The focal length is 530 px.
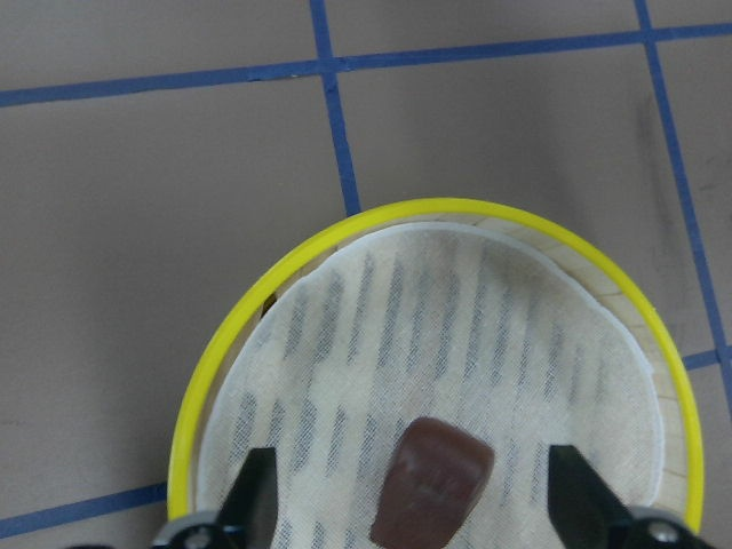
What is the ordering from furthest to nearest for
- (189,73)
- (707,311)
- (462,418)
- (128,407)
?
(707,311) > (189,73) > (128,407) > (462,418)

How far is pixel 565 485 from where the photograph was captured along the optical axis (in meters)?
0.136

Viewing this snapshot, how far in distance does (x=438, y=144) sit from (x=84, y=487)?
0.296 metres

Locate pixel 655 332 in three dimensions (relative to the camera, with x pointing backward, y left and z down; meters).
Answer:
(-0.236, -0.127, 0.026)

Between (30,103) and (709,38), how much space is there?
47.3 centimetres

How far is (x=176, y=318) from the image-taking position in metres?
0.311

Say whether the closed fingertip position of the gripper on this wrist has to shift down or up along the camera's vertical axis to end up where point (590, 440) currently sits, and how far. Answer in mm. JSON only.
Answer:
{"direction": "down", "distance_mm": 23}

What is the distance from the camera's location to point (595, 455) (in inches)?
10.07

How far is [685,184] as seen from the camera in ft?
1.257

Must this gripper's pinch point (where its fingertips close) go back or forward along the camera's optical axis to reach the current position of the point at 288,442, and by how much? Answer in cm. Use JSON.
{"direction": "forward", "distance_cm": 7.2}

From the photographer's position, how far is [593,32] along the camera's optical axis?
0.382 m

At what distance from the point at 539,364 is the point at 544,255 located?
53mm

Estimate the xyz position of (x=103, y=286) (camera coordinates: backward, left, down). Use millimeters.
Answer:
(-306, 155, 8)

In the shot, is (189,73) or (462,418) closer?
(462,418)

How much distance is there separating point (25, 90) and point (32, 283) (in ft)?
0.372

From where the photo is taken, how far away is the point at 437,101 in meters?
0.355

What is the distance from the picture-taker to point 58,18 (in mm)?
316

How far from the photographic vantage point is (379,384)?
24.3 centimetres

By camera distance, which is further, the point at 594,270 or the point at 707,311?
the point at 707,311

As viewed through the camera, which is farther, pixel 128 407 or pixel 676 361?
pixel 128 407

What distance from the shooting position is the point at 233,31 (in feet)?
1.097

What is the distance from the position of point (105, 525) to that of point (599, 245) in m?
0.353

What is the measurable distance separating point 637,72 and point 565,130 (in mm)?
77

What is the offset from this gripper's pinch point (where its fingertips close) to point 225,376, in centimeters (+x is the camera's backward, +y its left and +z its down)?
(-5.4, 7.1, -1.7)

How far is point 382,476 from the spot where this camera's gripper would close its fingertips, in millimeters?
86

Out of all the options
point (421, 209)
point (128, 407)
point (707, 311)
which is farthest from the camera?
point (707, 311)

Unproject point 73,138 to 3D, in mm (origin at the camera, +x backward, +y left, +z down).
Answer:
(-311, 175, -79)
